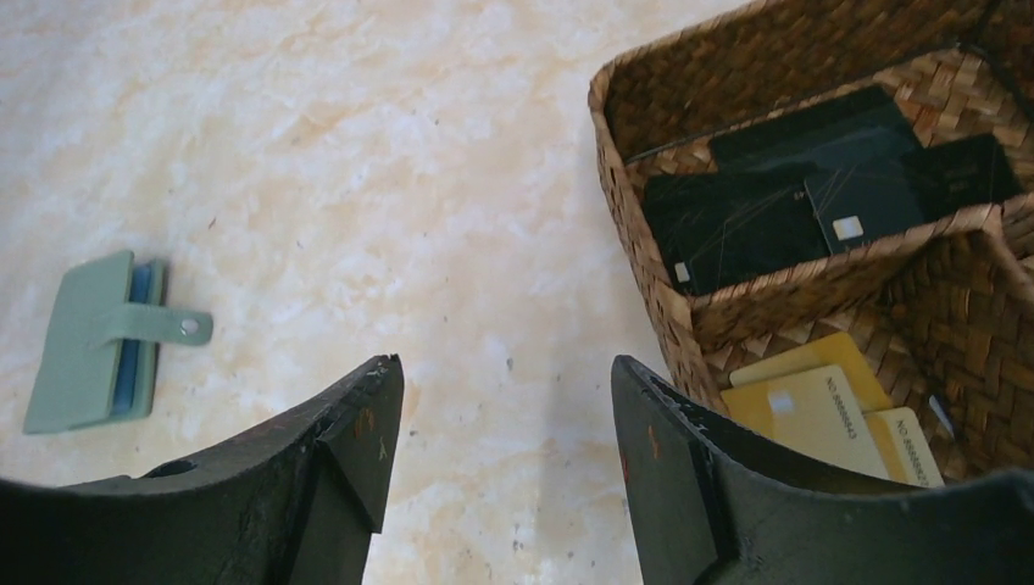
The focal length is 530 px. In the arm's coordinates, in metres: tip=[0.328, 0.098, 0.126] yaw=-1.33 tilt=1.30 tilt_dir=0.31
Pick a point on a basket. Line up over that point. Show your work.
Basket: pixel (928, 293)
Going straight down, the gripper lands at: (568, 434)
Error right in the picture ≈ 0.141 m
Error up in the picture ≈ 0.036 m
Picture right, in the arm's axes = (cos(yaw), sin(yaw)) = (cos(-1.33), sin(-1.33)) = (0.238, -0.971)
Picture up, in the arm's axes = (-sin(yaw), cos(yaw)) = (0.971, 0.238)
Move = error right * picture right + error up * picture up = 0.141 * (0.238, -0.971) + 0.036 * (0.971, 0.238) = (0.069, -0.128) m
Goal = tip + move = (0.328, 0.098) + (0.069, -0.128) = (0.397, -0.030) m
Length of the move = sqrt(0.069^2 + (-0.128)^2) = 0.145 m
Already lined up (within 0.02 m)? 0.145 >= 0.02, so no
